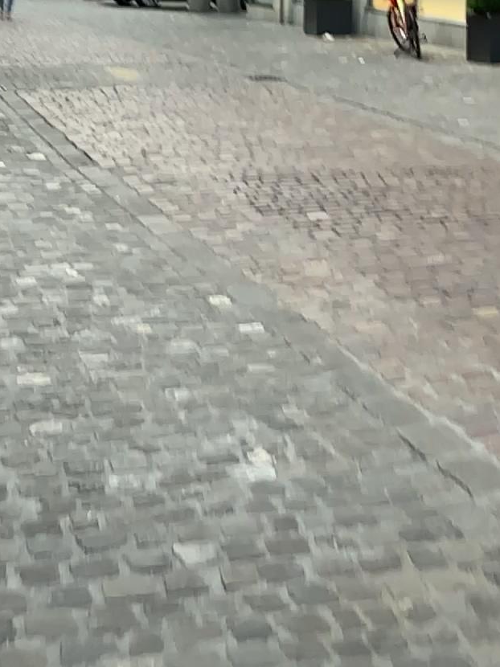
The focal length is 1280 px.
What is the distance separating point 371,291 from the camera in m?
4.92

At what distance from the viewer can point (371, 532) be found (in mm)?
2968

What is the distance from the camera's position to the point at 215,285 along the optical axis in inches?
196

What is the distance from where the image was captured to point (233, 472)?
3305 mm

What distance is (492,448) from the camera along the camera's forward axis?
347 cm

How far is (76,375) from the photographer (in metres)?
3.98

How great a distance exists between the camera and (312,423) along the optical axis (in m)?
3.65
